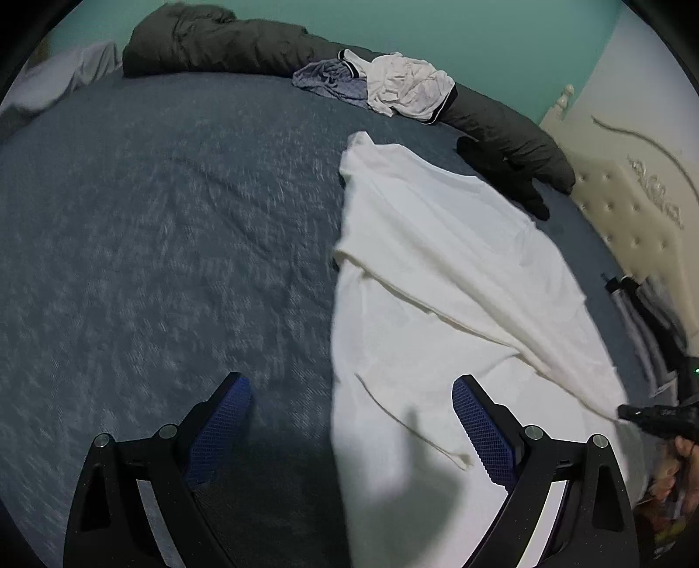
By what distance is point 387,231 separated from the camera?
22.1 centimetres

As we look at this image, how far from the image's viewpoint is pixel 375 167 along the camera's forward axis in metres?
0.282

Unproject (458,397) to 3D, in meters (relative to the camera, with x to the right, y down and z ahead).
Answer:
(0.048, 0.043, 0.106)

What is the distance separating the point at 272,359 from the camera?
5.76 inches

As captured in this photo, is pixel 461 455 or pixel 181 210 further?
pixel 181 210

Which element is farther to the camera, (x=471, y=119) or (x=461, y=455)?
(x=471, y=119)

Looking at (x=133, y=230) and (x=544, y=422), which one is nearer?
(x=133, y=230)

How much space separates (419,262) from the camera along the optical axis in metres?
0.219

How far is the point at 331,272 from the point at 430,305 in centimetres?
8.0

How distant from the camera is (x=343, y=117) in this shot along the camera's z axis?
425mm

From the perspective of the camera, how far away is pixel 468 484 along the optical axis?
0.131m

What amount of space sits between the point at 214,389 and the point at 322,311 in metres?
0.088

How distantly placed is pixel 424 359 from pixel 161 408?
167mm

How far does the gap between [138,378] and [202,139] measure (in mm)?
279

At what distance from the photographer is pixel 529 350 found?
0.219 m

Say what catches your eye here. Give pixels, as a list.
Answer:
- dark quilt (227, 42)

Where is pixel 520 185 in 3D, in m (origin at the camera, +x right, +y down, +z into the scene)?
(0.397, -0.264, 0.492)

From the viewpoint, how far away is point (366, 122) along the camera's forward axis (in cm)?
45.1
